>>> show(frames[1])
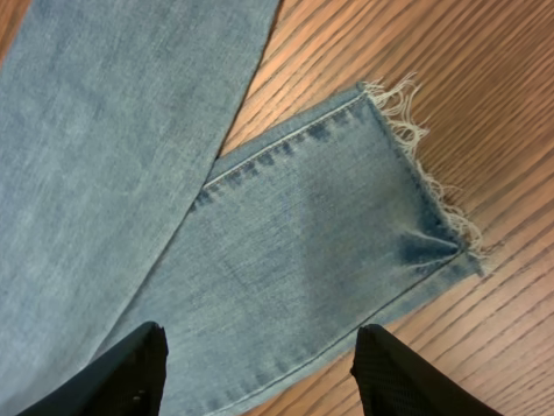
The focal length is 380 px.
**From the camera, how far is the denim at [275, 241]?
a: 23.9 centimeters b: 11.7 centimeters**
a

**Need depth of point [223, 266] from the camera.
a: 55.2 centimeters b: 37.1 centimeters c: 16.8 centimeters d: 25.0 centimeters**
d

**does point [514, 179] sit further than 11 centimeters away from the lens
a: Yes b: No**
a

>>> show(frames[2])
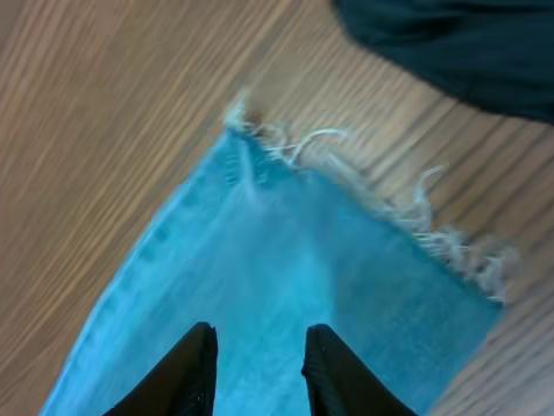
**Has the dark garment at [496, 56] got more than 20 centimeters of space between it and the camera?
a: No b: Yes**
a

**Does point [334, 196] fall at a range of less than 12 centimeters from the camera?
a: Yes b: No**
b

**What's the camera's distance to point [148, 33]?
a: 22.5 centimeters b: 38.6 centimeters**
a

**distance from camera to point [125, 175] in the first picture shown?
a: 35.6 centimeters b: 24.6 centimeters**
b

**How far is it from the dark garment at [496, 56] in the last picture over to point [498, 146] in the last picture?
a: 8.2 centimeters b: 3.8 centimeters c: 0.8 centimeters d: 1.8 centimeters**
b

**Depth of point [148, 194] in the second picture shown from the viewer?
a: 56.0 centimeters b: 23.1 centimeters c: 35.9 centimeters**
b

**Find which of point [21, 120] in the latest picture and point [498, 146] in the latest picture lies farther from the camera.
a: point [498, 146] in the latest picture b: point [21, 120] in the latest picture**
b

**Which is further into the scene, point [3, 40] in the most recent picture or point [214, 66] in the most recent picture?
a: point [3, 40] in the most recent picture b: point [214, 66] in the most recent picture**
a

